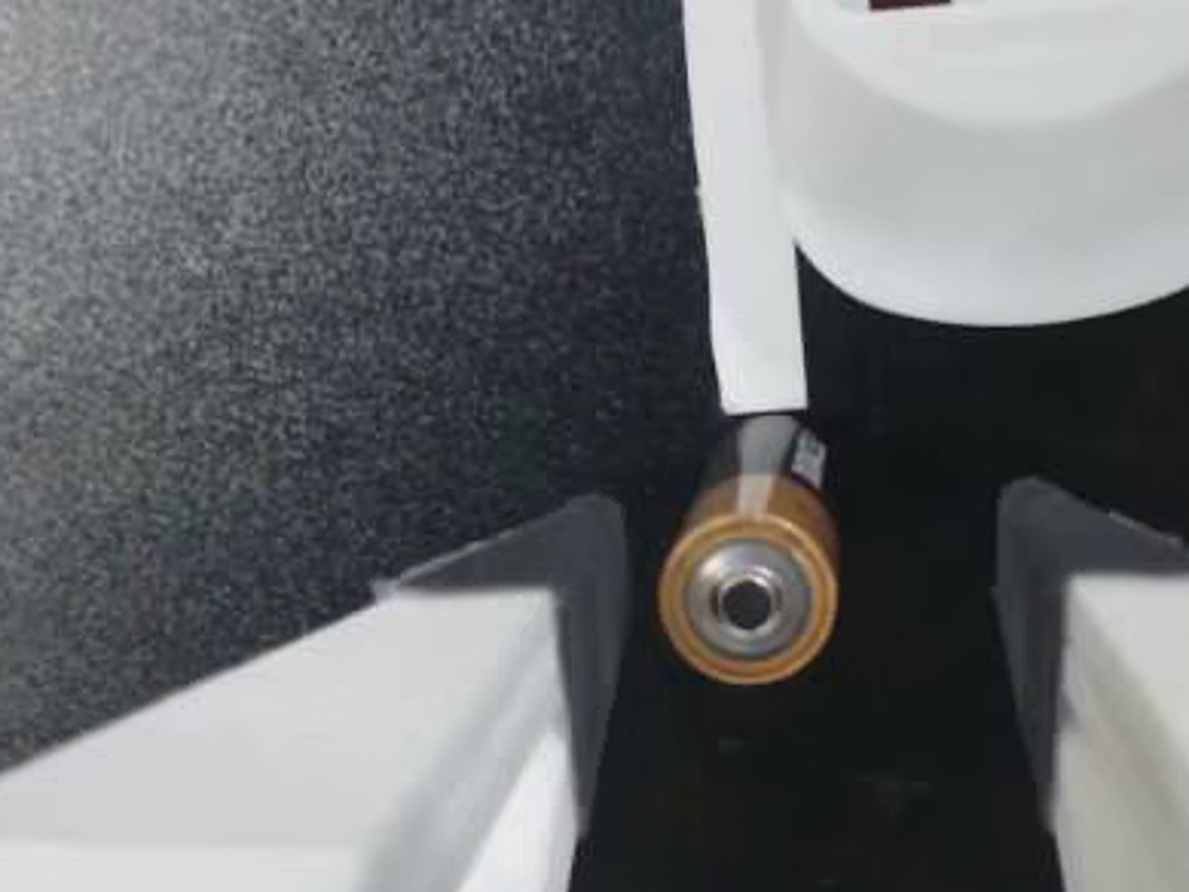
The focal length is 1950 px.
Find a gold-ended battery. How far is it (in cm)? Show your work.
Position in the image: (747, 597)
Edges: (670, 549), (835, 549)
Size in the image = 835 - 670 = 165 px
Actual size ≈ 1.3 cm
Distance from the camera = focal length · actual size / size in the image = 1950 · 1.3 / 165 = 15.4 cm
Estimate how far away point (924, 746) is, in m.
0.200
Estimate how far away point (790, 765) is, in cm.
20.1
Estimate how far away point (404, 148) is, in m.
0.188
